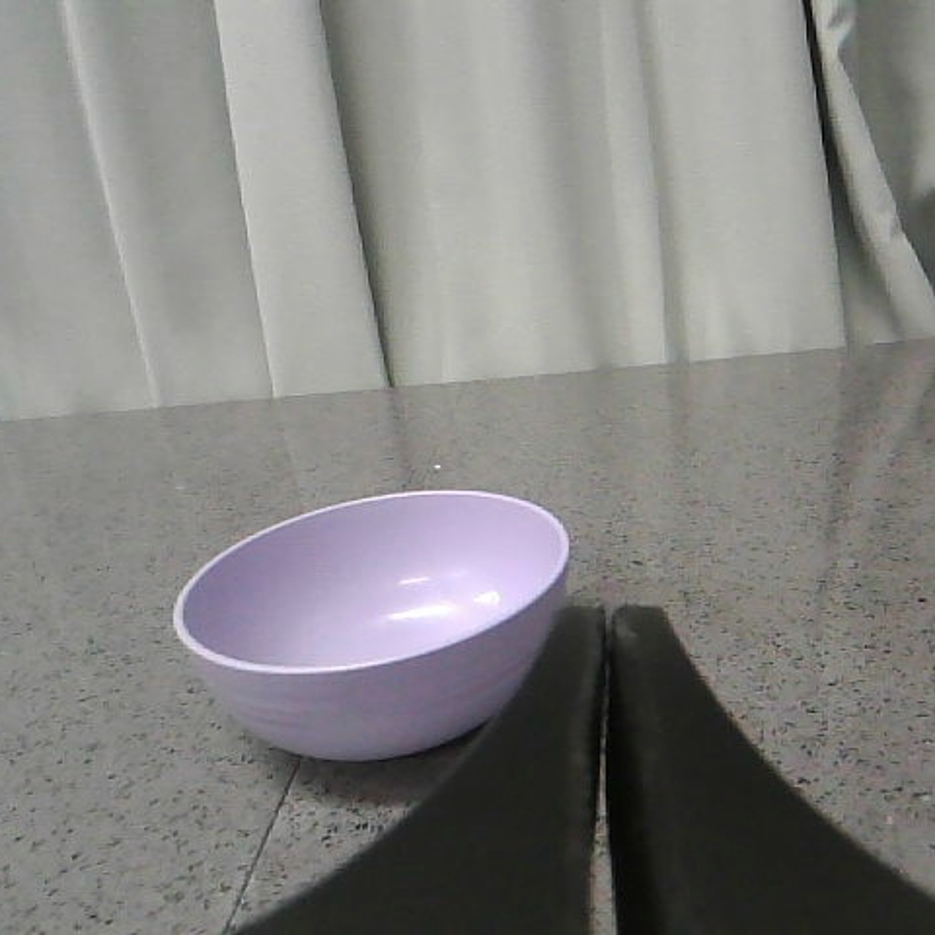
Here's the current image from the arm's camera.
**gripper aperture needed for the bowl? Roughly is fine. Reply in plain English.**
It's about 0.11m across.

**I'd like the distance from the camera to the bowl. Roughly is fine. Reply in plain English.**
I'd say 0.39m.

